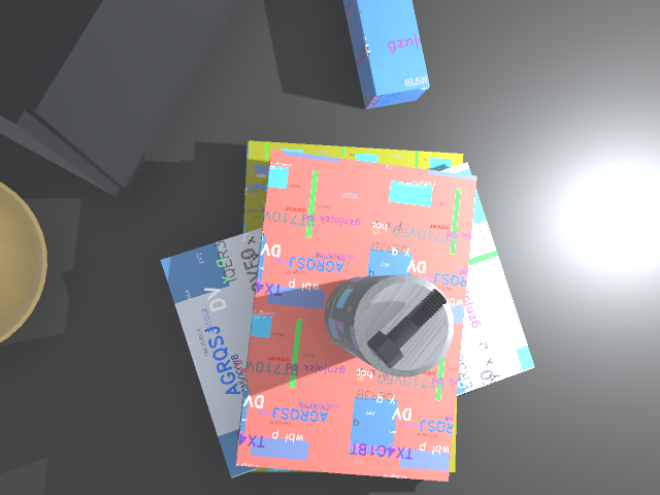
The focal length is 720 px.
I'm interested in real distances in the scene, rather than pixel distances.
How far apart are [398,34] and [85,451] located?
388mm

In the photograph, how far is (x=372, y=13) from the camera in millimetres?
537

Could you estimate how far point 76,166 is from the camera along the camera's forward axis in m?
0.405

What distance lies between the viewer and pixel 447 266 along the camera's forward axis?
1.682ft

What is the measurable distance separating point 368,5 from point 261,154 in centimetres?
13.6

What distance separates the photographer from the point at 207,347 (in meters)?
0.517

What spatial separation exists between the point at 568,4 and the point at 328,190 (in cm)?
27.7

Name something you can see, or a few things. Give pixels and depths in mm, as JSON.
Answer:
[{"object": "book", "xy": [294, 345], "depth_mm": 496}, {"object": "bolt", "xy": [405, 329], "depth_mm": 357}, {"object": "can", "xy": [383, 312], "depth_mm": 369}]

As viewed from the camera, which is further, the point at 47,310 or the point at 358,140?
the point at 358,140

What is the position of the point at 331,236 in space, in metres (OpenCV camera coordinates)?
(0.001, -0.008, 0.503)

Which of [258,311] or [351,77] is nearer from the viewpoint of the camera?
[258,311]

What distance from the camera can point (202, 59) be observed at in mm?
552

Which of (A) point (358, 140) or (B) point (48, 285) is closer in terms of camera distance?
(B) point (48, 285)

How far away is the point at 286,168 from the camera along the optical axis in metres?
0.501

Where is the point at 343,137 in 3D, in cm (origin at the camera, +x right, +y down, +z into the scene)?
(1.1, -8.7, 57.3)

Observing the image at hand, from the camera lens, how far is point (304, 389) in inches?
19.50

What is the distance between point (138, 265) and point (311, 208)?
0.479ft

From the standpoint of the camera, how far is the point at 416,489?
56.7 cm
